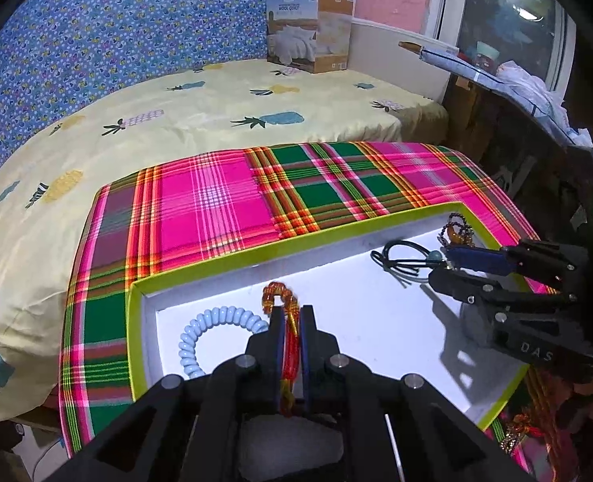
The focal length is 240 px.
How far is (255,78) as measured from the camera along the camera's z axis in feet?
2.807

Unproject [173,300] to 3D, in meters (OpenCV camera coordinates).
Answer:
(-0.075, 0.036, 0.132)

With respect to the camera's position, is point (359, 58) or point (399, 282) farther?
point (359, 58)

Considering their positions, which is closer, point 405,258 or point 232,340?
point 232,340

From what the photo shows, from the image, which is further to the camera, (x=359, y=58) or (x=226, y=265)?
(x=359, y=58)

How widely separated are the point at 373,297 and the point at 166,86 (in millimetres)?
1111

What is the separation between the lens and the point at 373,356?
12.8 cm

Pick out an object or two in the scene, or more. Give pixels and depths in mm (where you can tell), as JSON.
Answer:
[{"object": "pale blue coil band", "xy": [214, 327]}, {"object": "quilt box", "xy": [309, 30]}, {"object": "plaid cloth", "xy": [214, 207], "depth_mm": 199}]

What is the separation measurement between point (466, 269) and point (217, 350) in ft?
0.658

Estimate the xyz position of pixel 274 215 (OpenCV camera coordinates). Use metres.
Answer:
(-0.018, -0.021, 0.199)

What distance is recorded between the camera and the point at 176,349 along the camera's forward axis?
0.119m

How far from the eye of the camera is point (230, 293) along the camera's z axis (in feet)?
0.479

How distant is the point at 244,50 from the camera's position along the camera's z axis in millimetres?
1044

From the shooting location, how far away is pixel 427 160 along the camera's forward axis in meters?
0.308

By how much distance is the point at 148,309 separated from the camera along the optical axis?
0.122 metres

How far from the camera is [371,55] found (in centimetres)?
101.6

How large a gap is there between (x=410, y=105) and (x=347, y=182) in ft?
2.779

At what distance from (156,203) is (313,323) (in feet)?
0.591
